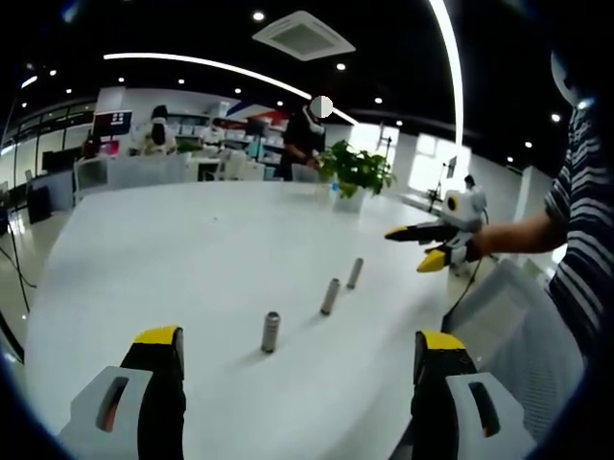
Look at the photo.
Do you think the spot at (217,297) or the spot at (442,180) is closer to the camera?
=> the spot at (217,297)
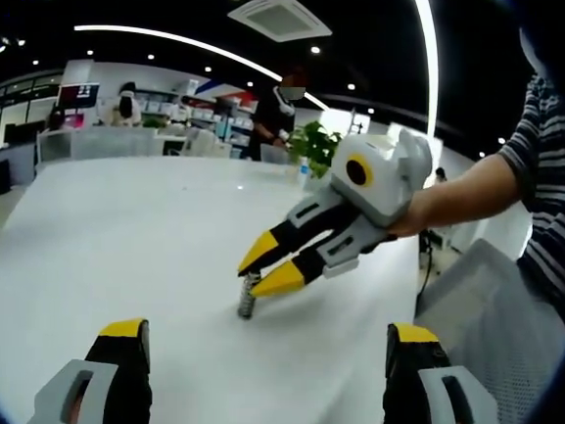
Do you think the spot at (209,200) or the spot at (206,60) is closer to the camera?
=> the spot at (209,200)
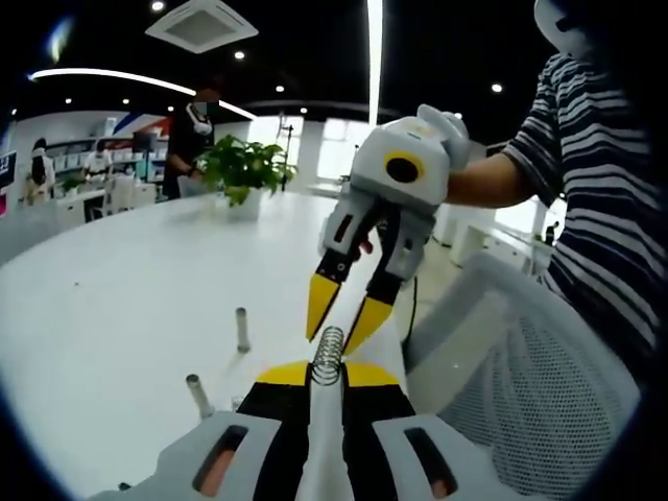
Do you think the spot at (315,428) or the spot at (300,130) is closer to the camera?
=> the spot at (315,428)
